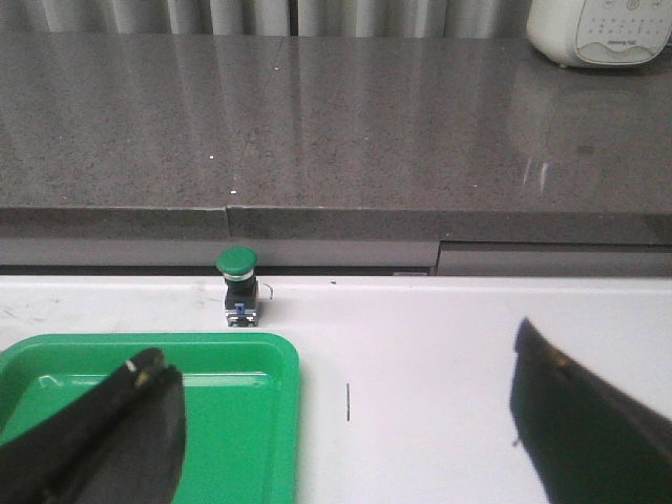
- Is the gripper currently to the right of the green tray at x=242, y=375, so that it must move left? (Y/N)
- Y
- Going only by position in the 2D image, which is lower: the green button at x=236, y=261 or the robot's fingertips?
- the robot's fingertips
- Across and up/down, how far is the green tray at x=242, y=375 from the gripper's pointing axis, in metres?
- 0.088 metres left, 0.209 metres down
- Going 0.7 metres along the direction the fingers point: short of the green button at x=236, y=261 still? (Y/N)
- N
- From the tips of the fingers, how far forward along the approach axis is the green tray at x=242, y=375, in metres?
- 0.298 metres
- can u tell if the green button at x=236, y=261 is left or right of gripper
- left
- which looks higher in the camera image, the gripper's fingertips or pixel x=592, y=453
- the gripper's fingertips
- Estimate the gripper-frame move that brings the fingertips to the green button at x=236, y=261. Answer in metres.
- 0.096 metres left, 0.120 metres down, 0.351 metres forward
